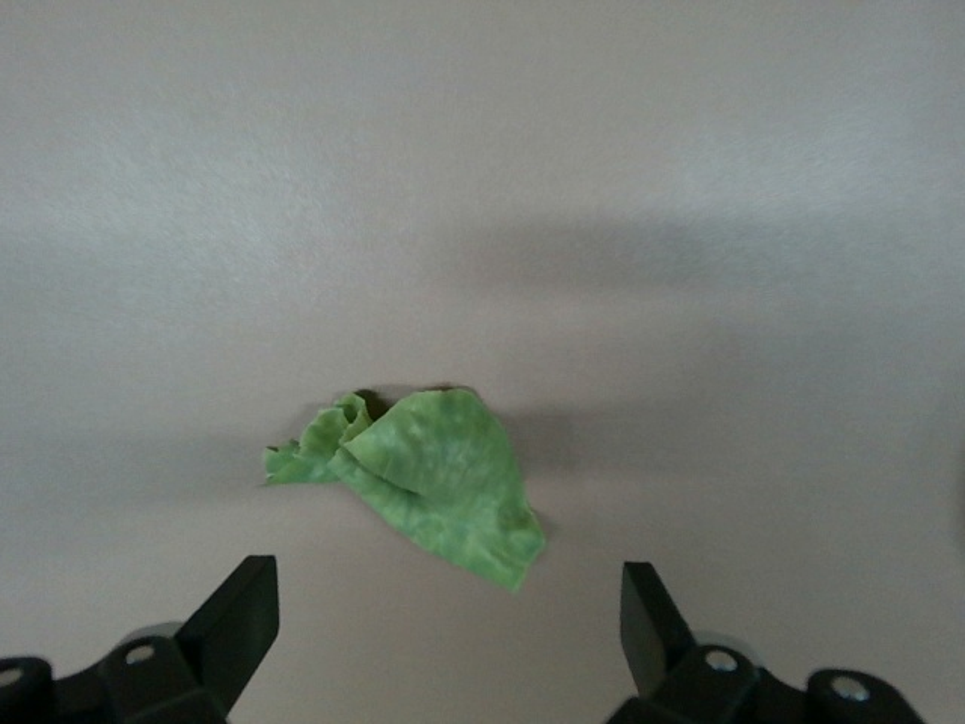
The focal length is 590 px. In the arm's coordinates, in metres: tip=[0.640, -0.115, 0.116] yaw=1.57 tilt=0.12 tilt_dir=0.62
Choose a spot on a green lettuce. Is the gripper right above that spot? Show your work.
Green lettuce: pixel (427, 480)
Spot straight below the gripper: (448, 474)
Offset right in the image ≈ -0.009 m
Offset up in the image ≈ -0.002 m
Image right, in the arm's axes = (cos(yaw), sin(yaw)) = (cos(1.57), sin(1.57)) = (0.001, 1.000)
Image up, in the arm's axes = (-sin(yaw), cos(yaw)) = (-1.000, 0.001)
Move = offset right · image right + offset up · image up = -0.009 · (0.001, 1.000) + (-0.002) · (-1.000, 0.001) = (0.002, -0.009) m
New position = tip + move = (0.640, -0.115) + (0.002, -0.009) = (0.642, -0.124) m
Length of the move = √(0.002² + (-0.009)²) = 0.009 m
Lined up (within 0.02 m)? 0.009 < 0.02, so yes
